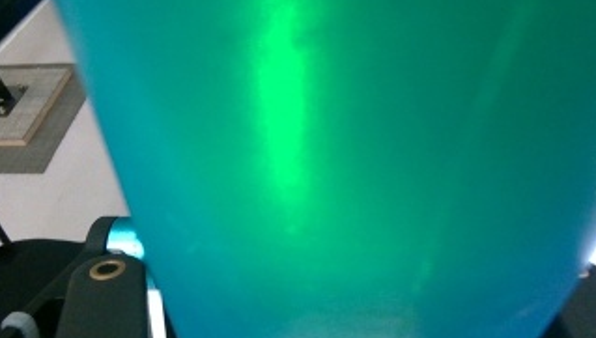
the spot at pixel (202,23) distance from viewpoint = 3.7 cm
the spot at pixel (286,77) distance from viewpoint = 3.9 cm
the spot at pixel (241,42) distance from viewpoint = 3.8 cm
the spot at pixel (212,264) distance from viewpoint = 5.6 cm
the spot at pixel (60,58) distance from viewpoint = 186.1 cm
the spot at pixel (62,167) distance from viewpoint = 123.7 cm
